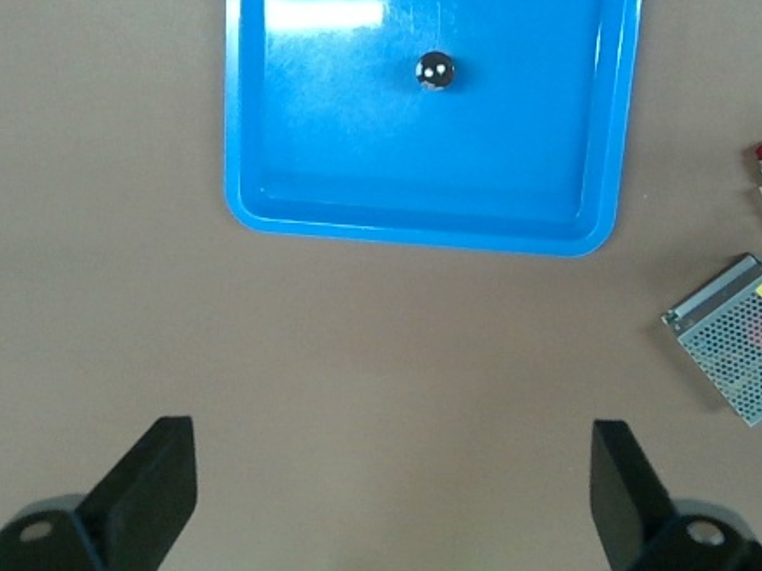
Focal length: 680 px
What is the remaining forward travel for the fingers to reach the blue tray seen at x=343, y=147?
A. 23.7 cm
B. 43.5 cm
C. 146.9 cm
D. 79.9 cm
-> B
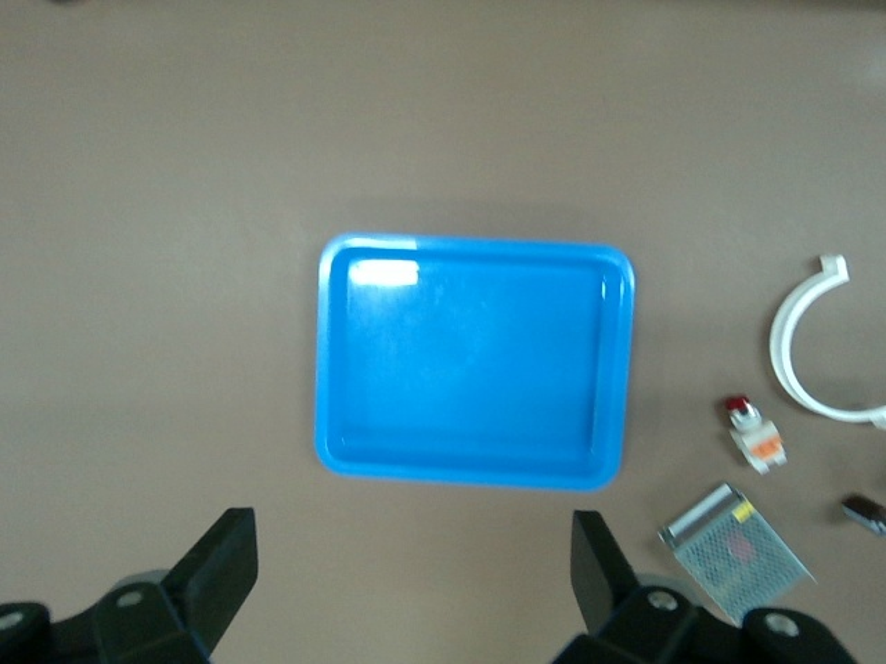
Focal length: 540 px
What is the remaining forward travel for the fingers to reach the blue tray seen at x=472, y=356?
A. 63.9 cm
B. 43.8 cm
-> B
